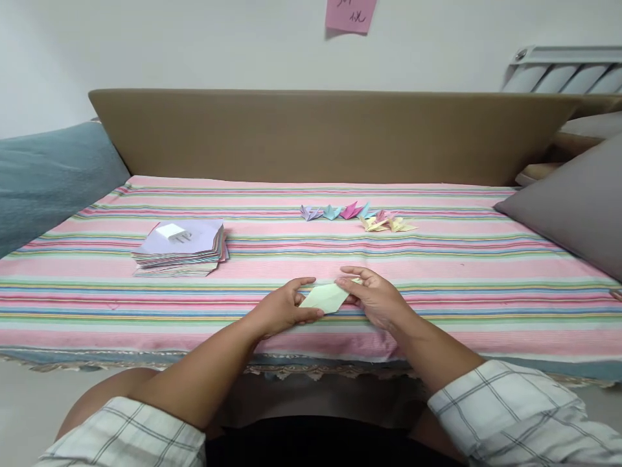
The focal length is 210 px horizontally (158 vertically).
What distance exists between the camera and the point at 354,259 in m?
0.45

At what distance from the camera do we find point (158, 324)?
31.7cm

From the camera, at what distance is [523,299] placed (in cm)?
38.7

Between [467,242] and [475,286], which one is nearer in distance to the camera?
[475,286]

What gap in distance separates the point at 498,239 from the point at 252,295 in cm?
61.8

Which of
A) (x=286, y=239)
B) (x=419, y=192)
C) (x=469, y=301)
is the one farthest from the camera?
(x=419, y=192)

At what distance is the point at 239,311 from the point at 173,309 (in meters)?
0.11

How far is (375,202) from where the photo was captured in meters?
0.66

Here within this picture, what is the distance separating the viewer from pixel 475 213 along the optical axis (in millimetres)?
648

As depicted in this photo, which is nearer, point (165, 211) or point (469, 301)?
point (469, 301)

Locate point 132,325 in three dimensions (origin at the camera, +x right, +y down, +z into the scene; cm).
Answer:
(-28.9, 19.7, 31.7)

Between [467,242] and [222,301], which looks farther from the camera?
[467,242]

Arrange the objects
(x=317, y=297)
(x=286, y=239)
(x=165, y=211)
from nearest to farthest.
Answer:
(x=317, y=297) < (x=286, y=239) < (x=165, y=211)

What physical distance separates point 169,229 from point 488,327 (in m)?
0.60

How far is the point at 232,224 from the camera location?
0.53 m

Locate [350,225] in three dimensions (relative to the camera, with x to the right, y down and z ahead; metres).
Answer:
(0.102, -0.027, 0.556)

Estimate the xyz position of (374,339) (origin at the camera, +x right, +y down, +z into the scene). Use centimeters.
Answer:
(9.9, 22.2, 33.4)

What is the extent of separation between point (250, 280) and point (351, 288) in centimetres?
19.2

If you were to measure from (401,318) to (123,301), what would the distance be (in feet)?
1.47

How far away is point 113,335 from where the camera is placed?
0.31 m

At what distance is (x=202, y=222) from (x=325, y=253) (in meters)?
0.28

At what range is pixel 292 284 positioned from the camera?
317 millimetres

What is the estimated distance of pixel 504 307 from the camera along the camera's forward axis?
37.2 cm
